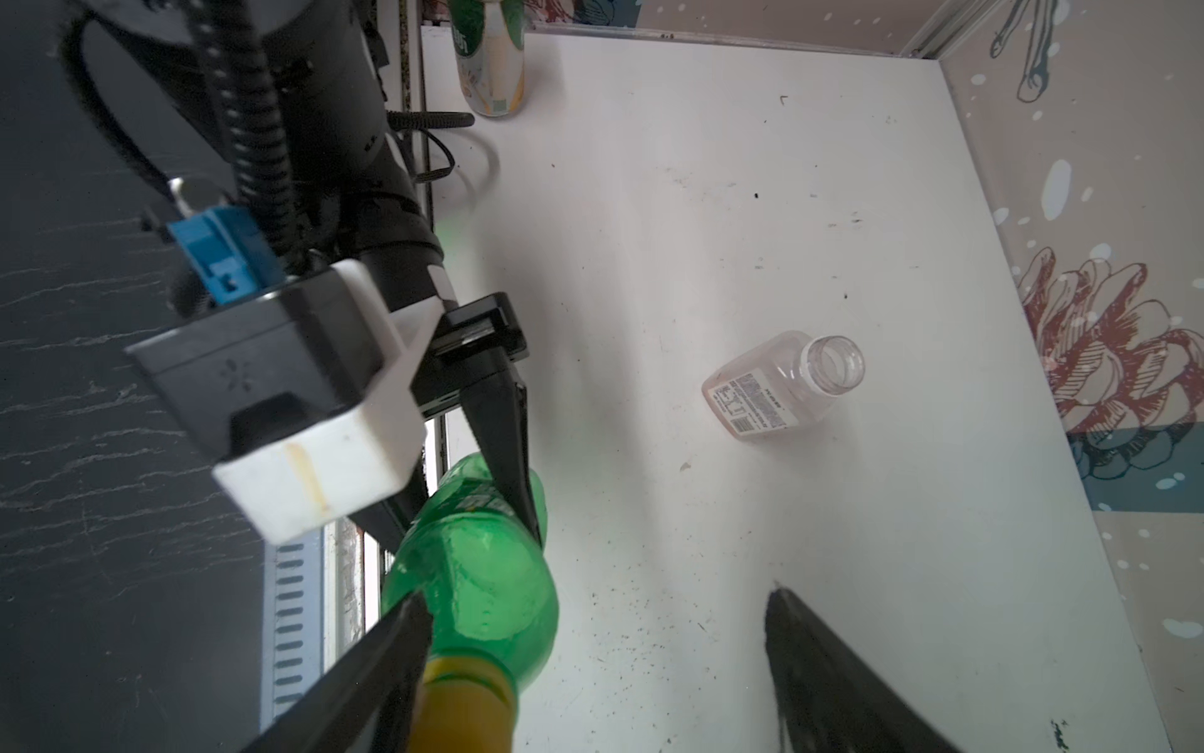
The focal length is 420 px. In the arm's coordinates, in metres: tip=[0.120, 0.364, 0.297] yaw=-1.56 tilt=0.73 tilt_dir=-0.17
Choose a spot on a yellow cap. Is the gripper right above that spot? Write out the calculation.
Yellow cap: pixel (466, 712)
Going straight down, the gripper lands at: (550, 520)
Error right in the image: about -0.029 m
Error up in the image: about -0.020 m
Image right, in the arm's axes = (cos(yaw), sin(yaw)) = (cos(-1.56), sin(-1.56)) = (0.011, -1.000)
Image up, in the arm's axes = (-sin(yaw), cos(yaw)) = (1.000, 0.011)
Move = error right * image right + error up * image up = -0.029 * (0.011, -1.000) + (-0.020) * (1.000, 0.011) = (-0.020, 0.029) m
Goal = tip + move = (0.120, 0.364) + (-0.020, 0.029) = (0.100, 0.393) m
Distance to move = sqrt((-0.020)^2 + 0.029^2) = 0.035 m
Lined up (within 0.02 m)? 0.035 >= 0.02, so no
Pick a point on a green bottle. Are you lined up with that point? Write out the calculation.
Green bottle: pixel (470, 558)
Going straight down, the gripper lands at: (550, 520)
Error right in the image: about -0.036 m
Error up in the image: about 0.005 m (as if seen from straight overhead; perspective puts the point's pixel below the landing spot)
Image right, in the arm's axes = (cos(yaw), sin(yaw)) = (cos(-1.56), sin(-1.56)) = (0.011, -1.000)
Image up, in the arm's axes = (-sin(yaw), cos(yaw)) = (1.000, 0.011)
Move = error right * image right + error up * image up = -0.036 * (0.011, -1.000) + 0.005 * (1.000, 0.011) = (0.005, 0.036) m
Goal = tip + move = (0.120, 0.364) + (0.005, 0.036) = (0.125, 0.400) m
Distance to move = sqrt(0.005^2 + 0.036^2) = 0.036 m
Lined up (within 0.02 m)? 0.036 >= 0.02, so no
